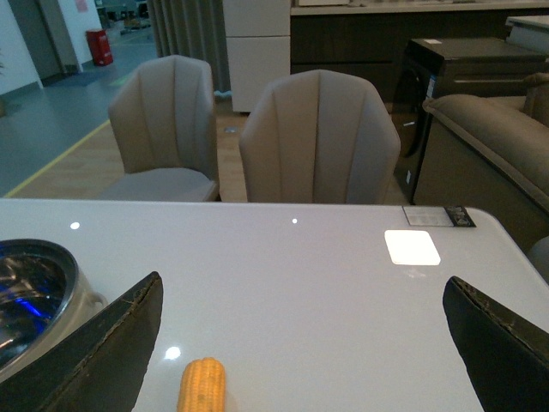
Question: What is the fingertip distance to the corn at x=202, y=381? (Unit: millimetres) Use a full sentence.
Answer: From the fingertips, the distance to the corn at x=202, y=381 comes to 334 mm.

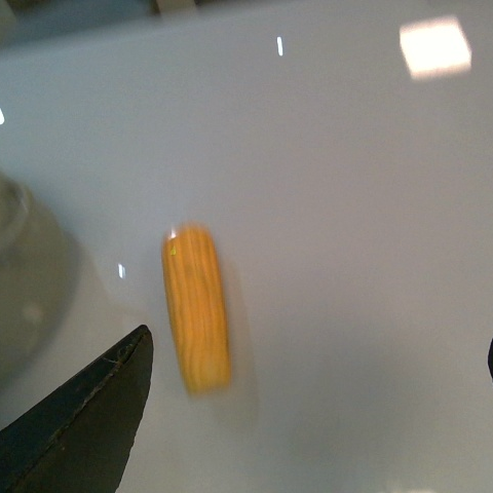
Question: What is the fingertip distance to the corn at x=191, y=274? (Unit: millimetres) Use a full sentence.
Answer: From the fingertips, the distance to the corn at x=191, y=274 comes to 279 mm.

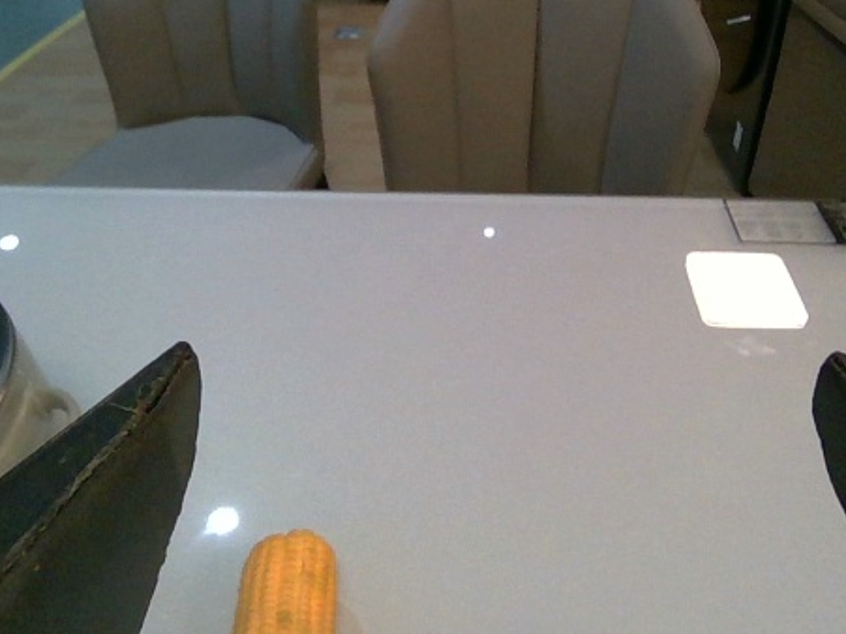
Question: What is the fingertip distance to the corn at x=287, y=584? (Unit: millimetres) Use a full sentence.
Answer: From the fingertips, the distance to the corn at x=287, y=584 comes to 334 mm.

